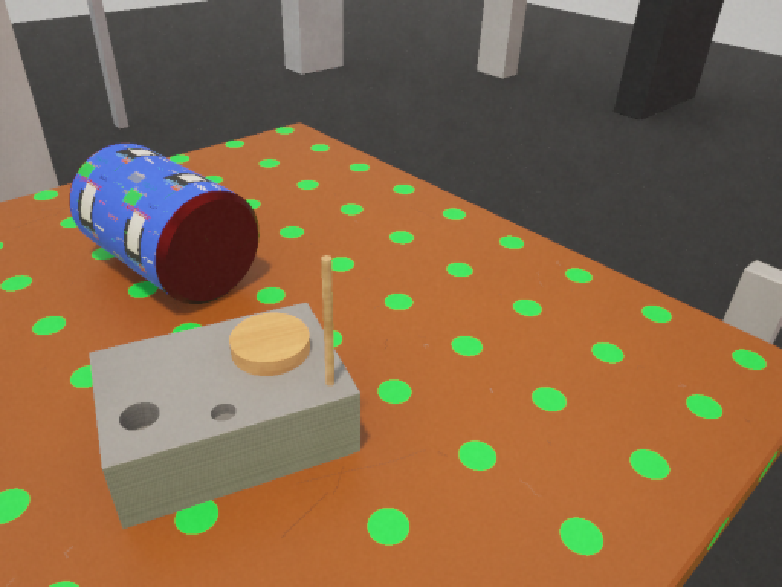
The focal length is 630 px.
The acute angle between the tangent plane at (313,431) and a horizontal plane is 90°.
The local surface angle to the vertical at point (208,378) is 90°.
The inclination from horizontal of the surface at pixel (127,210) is 51°.
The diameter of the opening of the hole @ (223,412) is 0.4 inches.
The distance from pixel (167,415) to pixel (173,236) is 4.9 inches.
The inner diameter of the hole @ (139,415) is 0.7 inches.
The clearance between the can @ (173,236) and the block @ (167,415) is 2.4 inches.
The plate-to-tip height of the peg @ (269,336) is 0.3 inches.
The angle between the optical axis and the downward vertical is 55°.
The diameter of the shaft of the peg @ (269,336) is 1.5 inches.
